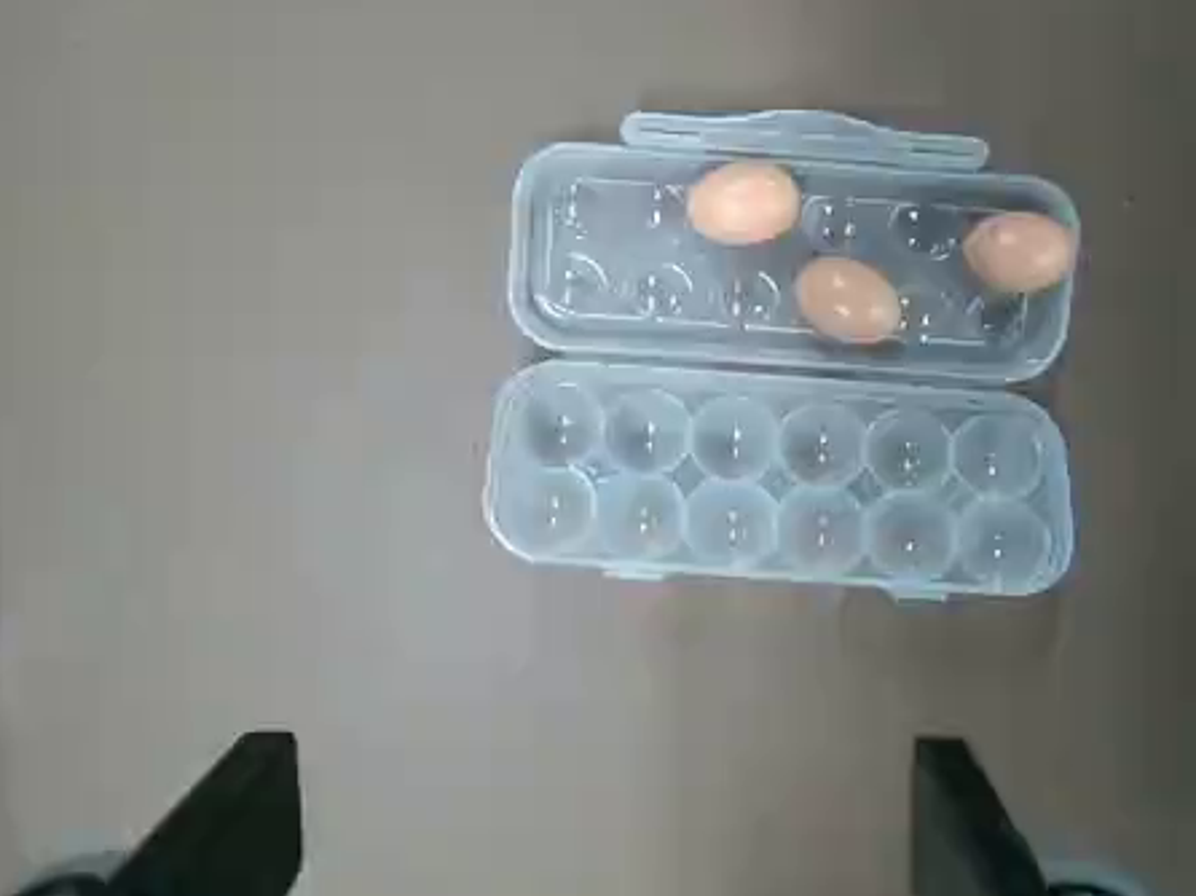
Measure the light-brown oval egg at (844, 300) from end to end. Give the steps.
Real size: about 5.2 cm
Edge pixels: (797, 300), (897, 300)
Apparent size = 897 - 797 = 100 px
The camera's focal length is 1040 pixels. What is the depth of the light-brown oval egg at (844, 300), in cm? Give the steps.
Depth = focal length * real size / apparent size = 1040 * 5.2 / 100 = 54.1 cm
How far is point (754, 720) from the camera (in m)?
0.609
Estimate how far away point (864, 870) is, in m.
0.618
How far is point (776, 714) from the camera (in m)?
0.608
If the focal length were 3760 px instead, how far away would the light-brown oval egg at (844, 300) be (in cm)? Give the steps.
Depth = focal length * real size / apparent size = 3760 * 5.2 / 100 = 195.5 cm
